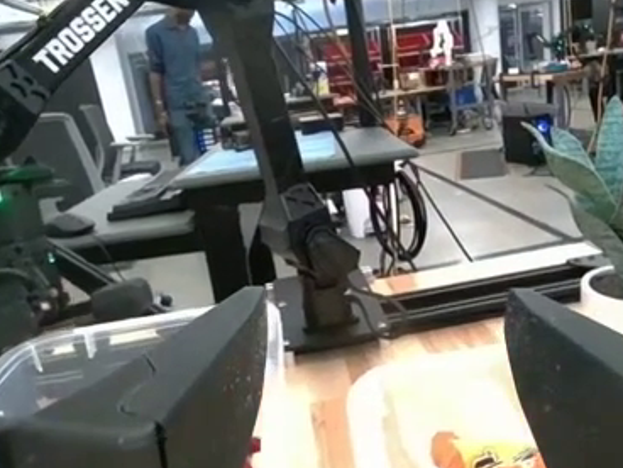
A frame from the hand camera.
The z-distance from the camera to the spot at [552, 221] is 321.7 cm.
From the viewpoint of this photo, the spot at [11, 78] is 42.8 cm away.
Straight-line distance, the spot at [222, 401] to the spot at [241, 260]: 99.2 cm.
Relative to the camera, the spot at [408, 384] sits at a depth of 29.1 cm.
The camera sees the spot at [33, 378] at a depth of 39.3 cm.
Checking the spot at [241, 260] against the spot at [239, 455], the farther from the camera turns out to be the spot at [241, 260].
The image puts the spot at [222, 401] at a depth of 7.7 cm.
The spot at [408, 384] and the spot at [239, 455] sit about 21.9 cm from each other.
